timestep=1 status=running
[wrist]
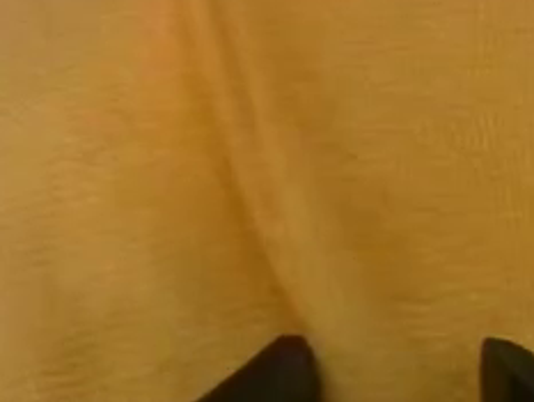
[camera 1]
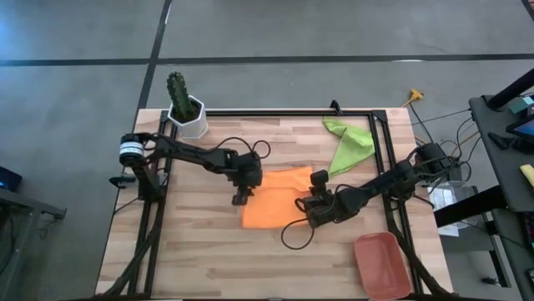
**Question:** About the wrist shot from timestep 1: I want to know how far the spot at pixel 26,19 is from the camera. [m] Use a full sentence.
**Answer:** Looking through the camera, the spot at pixel 26,19 is about 0.118 m away.

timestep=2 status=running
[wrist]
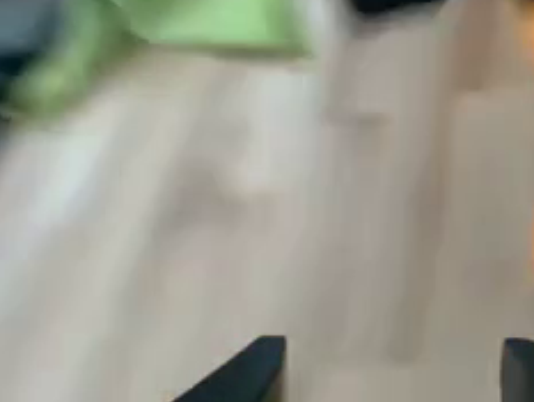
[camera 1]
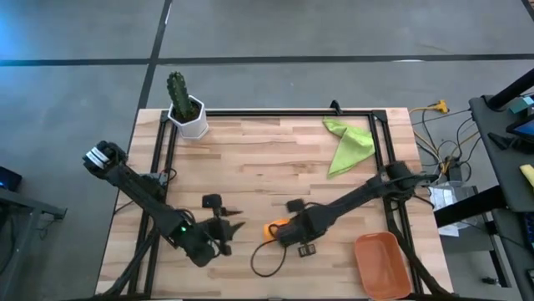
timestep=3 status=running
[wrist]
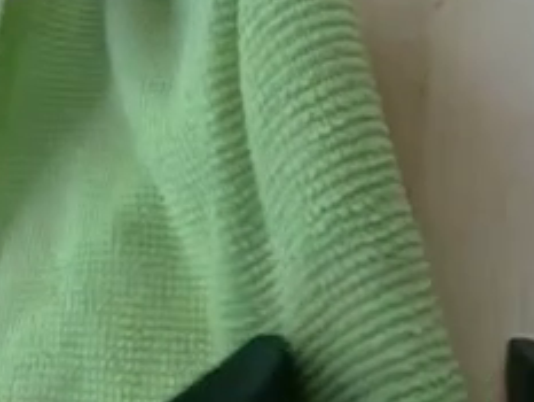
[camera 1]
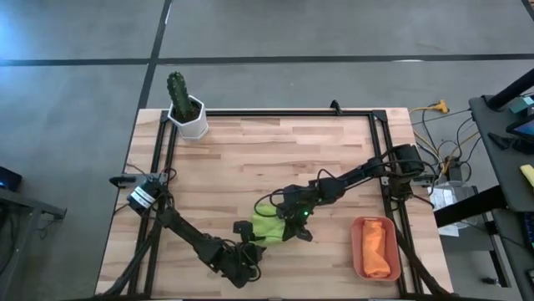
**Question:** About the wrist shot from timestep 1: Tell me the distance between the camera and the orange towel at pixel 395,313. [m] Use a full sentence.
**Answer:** Measured from the camera, the orange towel at pixel 395,313 is 0.114 m away.

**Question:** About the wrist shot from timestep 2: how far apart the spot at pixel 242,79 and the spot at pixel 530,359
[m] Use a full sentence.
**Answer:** The spot at pixel 530,359 lies at a distance from the spot at pixel 242,79 of about 0.423 m.

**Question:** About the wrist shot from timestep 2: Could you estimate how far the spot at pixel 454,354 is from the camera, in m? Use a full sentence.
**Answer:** The spot at pixel 454,354 appears at a camera distance of 0.281 m.

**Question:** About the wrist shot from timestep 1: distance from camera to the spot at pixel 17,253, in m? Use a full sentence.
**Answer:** The spot at pixel 17,253 lies at roughly 0.113 m from the camera.

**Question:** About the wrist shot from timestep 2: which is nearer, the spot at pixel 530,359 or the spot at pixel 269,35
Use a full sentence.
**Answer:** Out of the spot at pixel 530,359 and the spot at pixel 269,35, closest to the camera is the spot at pixel 530,359.

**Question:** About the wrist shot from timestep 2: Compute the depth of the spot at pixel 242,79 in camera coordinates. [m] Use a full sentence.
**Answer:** Measured from the camera, the spot at pixel 242,79 is 0.501 m away.

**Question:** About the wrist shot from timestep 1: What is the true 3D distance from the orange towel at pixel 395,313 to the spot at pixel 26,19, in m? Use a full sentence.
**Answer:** Between the orange towel at pixel 395,313 and the spot at pixel 26,19, the distance is 0.073 m.

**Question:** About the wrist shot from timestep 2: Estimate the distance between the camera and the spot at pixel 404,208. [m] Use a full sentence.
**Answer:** Relative to the camera, the spot at pixel 404,208 sits at a depth of 0.348 m.

